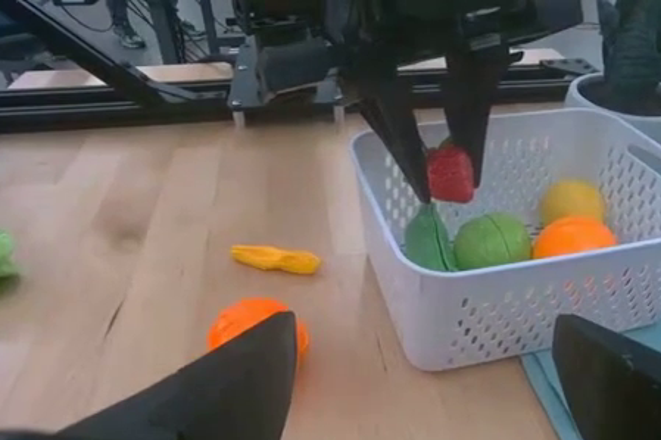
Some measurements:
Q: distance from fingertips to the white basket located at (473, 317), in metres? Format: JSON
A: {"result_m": 0.136}
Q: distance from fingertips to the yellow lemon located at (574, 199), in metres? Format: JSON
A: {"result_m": 0.270}
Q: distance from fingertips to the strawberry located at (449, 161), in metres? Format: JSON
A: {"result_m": 0.181}
